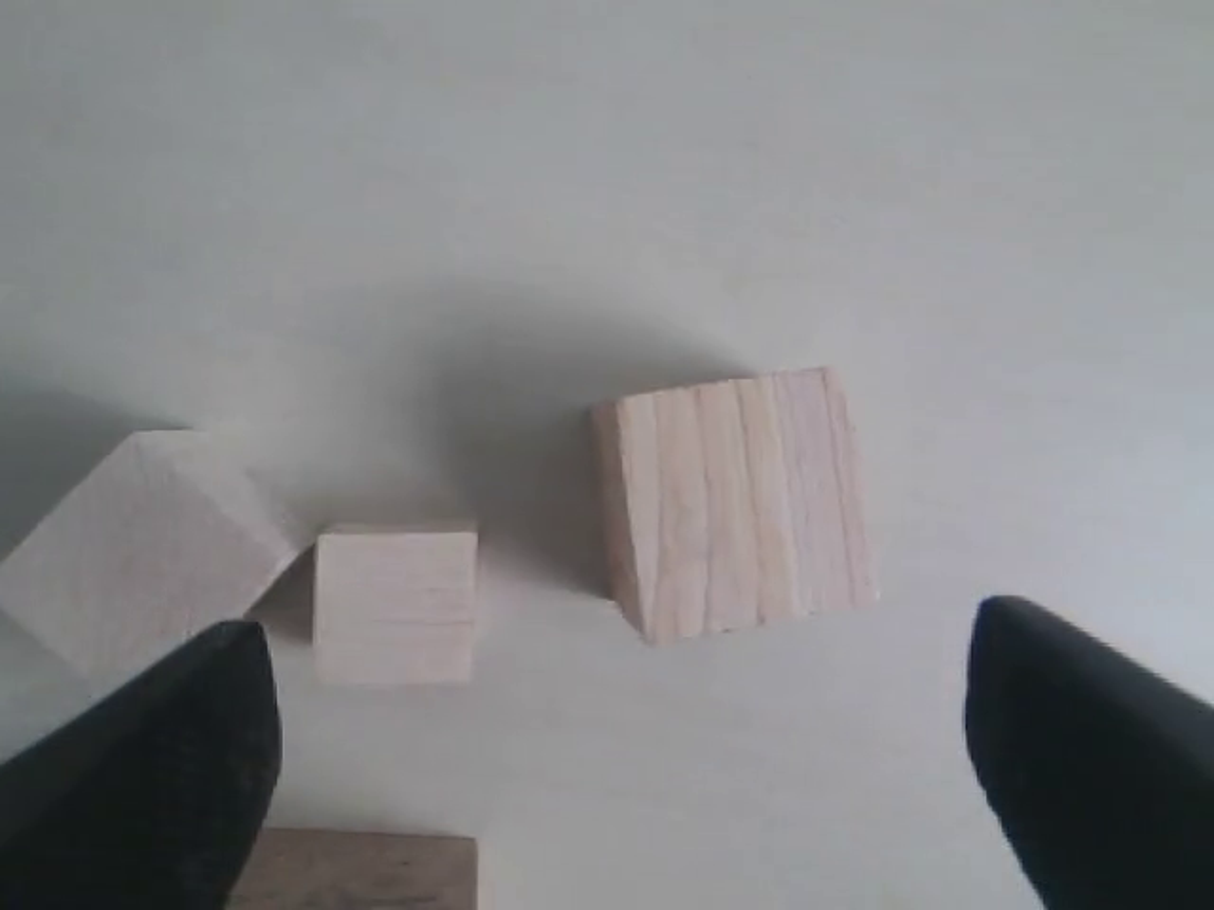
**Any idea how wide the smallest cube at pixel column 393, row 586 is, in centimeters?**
Approximately 4.0 cm.

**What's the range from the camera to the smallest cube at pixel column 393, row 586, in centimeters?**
Close to 24.2 cm.

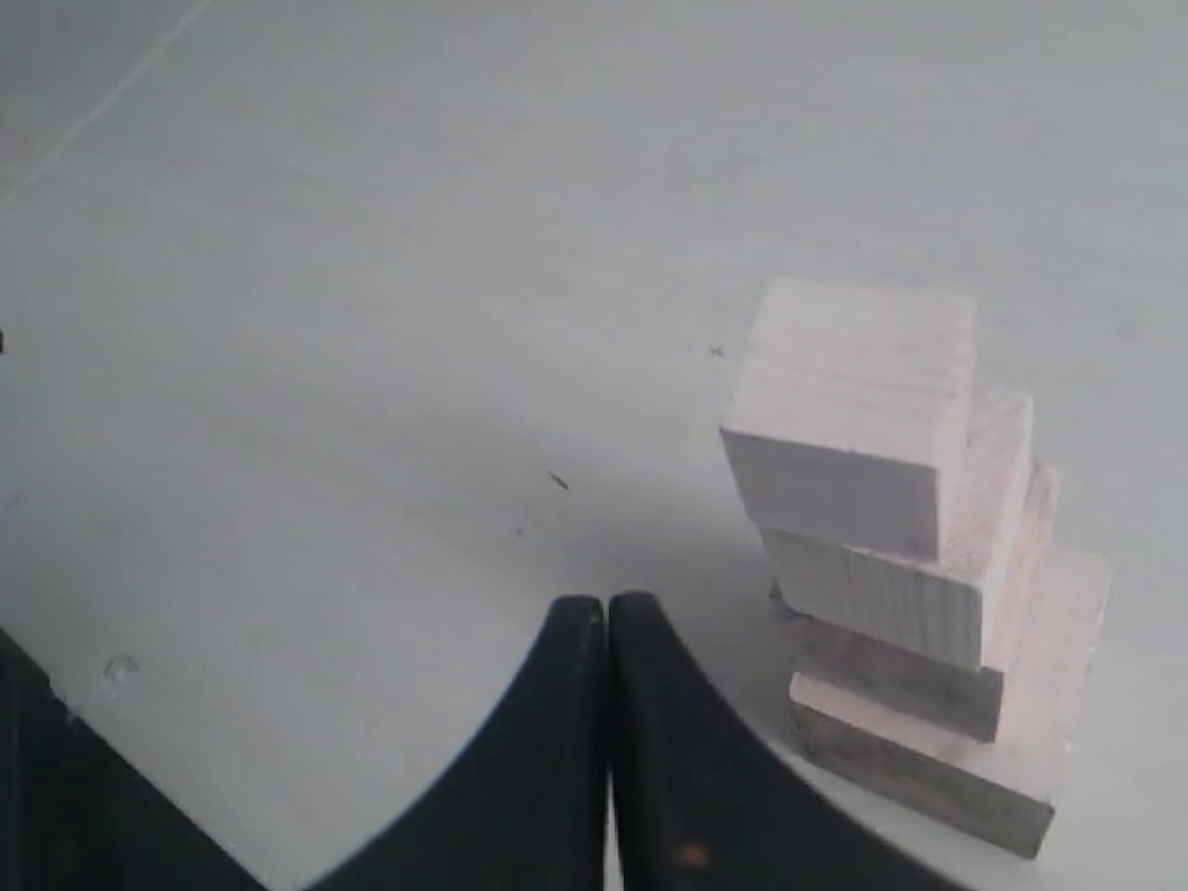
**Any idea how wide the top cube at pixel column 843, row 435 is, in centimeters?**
Approximately 4.2 cm.

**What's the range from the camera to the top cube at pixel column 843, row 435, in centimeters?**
Close to 16.7 cm.

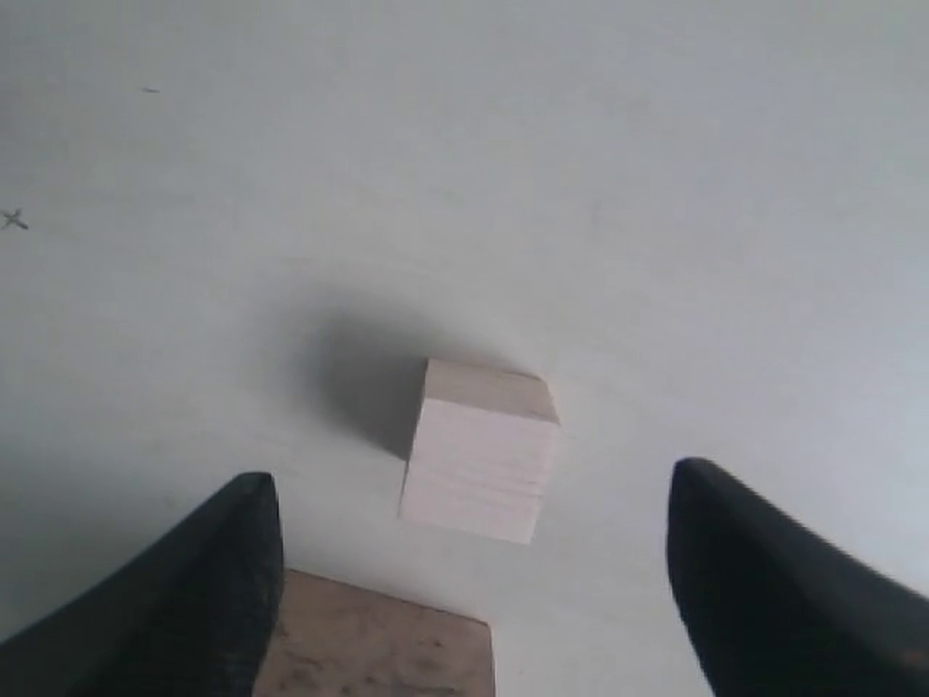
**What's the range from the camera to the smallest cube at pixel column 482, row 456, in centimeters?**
Close to 20.8 cm.

